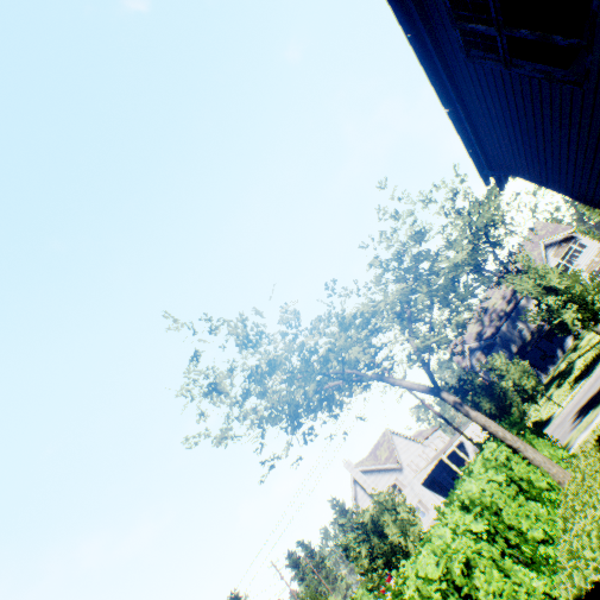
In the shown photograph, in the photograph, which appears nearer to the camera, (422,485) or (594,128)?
(594,128)

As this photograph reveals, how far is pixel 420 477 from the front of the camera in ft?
160

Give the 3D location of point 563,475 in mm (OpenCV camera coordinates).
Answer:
(9201, 6078, 13591)

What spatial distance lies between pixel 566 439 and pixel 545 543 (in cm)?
1531

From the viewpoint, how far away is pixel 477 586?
7787mm

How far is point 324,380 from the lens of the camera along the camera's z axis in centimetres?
2032

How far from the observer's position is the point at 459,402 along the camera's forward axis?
15.8 metres

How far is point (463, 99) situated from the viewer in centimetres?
813

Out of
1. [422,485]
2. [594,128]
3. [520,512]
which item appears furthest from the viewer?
[422,485]

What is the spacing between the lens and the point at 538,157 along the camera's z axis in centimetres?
904

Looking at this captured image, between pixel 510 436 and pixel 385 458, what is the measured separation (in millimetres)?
41940

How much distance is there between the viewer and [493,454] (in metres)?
13.4

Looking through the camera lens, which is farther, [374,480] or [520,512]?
[374,480]

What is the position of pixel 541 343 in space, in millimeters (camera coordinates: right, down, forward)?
(28556, 5066, 45313)

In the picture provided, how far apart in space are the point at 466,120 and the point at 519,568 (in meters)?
9.97

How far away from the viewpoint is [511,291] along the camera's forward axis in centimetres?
4815

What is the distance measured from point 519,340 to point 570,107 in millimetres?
46304

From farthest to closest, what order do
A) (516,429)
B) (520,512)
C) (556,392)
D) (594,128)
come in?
(556,392) → (516,429) → (520,512) → (594,128)

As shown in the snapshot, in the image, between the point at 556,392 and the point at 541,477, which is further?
the point at 556,392

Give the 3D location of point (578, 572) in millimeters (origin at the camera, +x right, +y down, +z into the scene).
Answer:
(5713, 5552, 8108)

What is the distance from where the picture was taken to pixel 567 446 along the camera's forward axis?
2033cm

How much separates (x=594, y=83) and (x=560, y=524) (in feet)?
36.0

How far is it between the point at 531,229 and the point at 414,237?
69.0 ft
